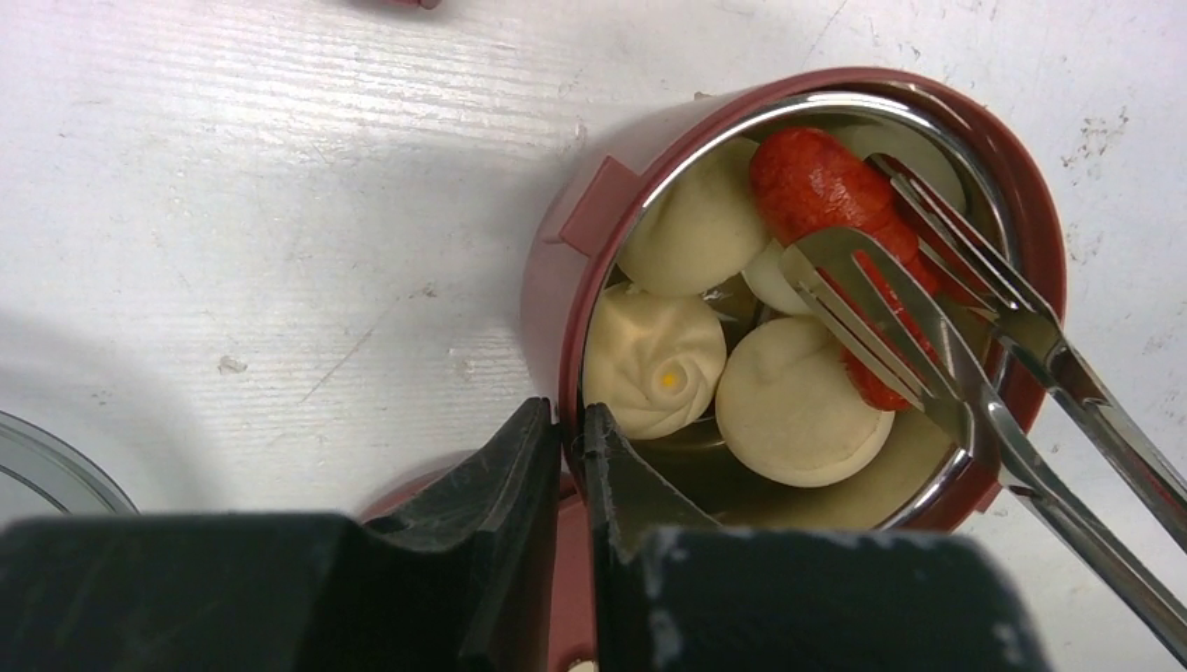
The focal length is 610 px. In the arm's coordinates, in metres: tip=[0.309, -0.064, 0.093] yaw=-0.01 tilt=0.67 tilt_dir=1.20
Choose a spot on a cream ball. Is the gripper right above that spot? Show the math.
Cream ball: at (657, 336)
Going straight down, the gripper lands at: (517, 330)
Error right in the image: about 0.038 m
Error up in the image: about 0.006 m
Image right, in the arm's axes = (cos(yaw), sin(yaw)) = (cos(-0.01), sin(-0.01)) = (1.000, -0.010)
Image up, in the arm's axes = (-sin(yaw), cos(yaw)) = (0.010, 1.000)
Move = error right * image right + error up * image up = 0.038 * (1.000, -0.010) + 0.006 * (0.010, 1.000) = (0.038, 0.006) m
Goal = tip + move = (0.309, -0.064) + (0.038, 0.006) = (0.347, -0.058) m
Distance to move = sqrt(0.038^2 + 0.006^2) = 0.038 m
Lined up (within 0.02 m)? 0.038 >= 0.02, so no
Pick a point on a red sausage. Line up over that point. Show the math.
Red sausage: at (818, 189)
Going straight down, the gripper lands at: (517, 330)
Error right in the image: about 0.058 m
Error up in the image: about 0.054 m
Image right, in the arm's axes = (cos(yaw), sin(yaw)) = (cos(-0.01), sin(-0.01)) = (1.000, -0.010)
Image up, in the arm's axes = (-sin(yaw), cos(yaw)) = (0.010, 1.000)
Move = error right * image right + error up * image up = 0.058 * (1.000, -0.010) + 0.054 * (0.010, 1.000) = (0.059, 0.053) m
Goal = tip + move = (0.309, -0.064) + (0.059, 0.053) = (0.368, -0.011) m
Distance to move = sqrt(0.059^2 + 0.053^2) = 0.079 m
Lined up before moving (within 0.02 m)? 0.079 >= 0.02, so no
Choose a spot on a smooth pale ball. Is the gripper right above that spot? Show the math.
Smooth pale ball: at (805, 433)
Going straight down, the gripper lands at: (517, 330)
Error right in the image: about 0.078 m
Error up in the image: about -0.020 m
Image right, in the arm's axes = (cos(yaw), sin(yaw)) = (cos(-0.01), sin(-0.01)) = (1.000, -0.010)
Image up, in the arm's axes = (-sin(yaw), cos(yaw)) = (0.010, 1.000)
Move = error right * image right + error up * image up = 0.078 * (1.000, -0.010) + (-0.020) * (0.010, 1.000) = (0.078, -0.021) m
Goal = tip + move = (0.309, -0.064) + (0.078, -0.021) = (0.387, -0.085) m
Distance to move = sqrt(0.078^2 + (-0.021)^2) = 0.081 m
Lined up (within 0.02 m)? 0.081 >= 0.02, so no
